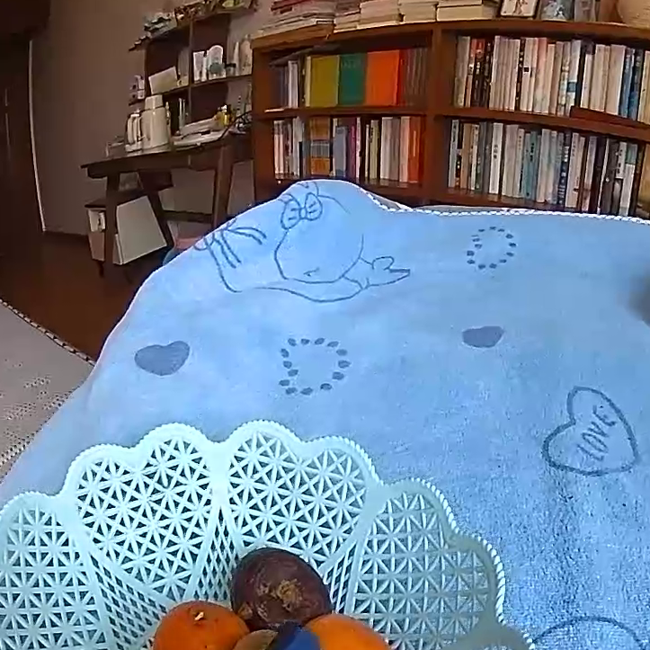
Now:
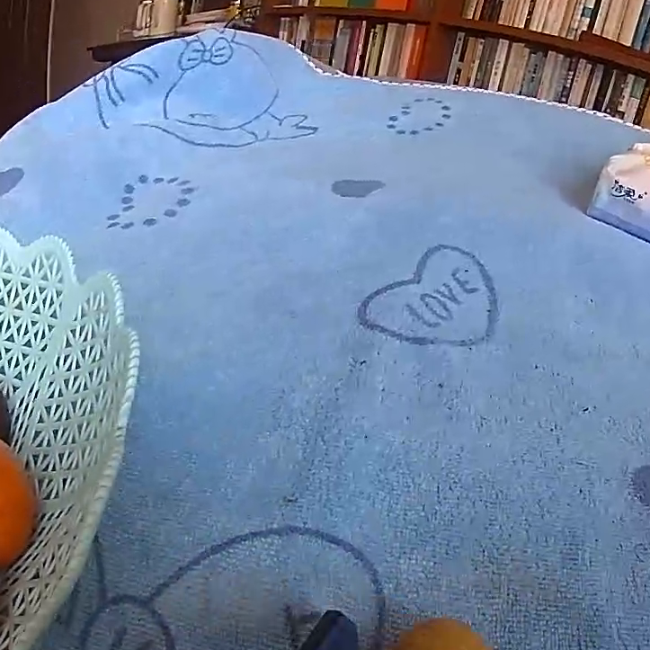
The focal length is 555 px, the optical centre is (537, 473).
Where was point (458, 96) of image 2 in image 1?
[514, 221]
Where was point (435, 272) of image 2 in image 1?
[582, 413]
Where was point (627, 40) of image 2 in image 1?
[613, 108]
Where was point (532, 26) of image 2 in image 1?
[522, 107]
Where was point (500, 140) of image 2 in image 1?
[565, 264]
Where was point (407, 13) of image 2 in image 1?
[399, 107]
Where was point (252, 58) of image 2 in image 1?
[336, 209]
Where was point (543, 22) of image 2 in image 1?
[532, 102]
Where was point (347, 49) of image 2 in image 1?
[345, 147]
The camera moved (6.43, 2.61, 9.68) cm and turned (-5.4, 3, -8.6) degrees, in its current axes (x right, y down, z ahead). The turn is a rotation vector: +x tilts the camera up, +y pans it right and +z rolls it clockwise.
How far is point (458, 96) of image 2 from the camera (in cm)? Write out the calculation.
Match in image 1: (514, 221)
Lens distortion: too large to triangulate
Depth ≈ 41.7 cm
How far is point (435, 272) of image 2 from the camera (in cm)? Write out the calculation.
Match in image 1: (582, 413)
Lens distortion: too large to triangulate
Depth ≈ 24.4 cm
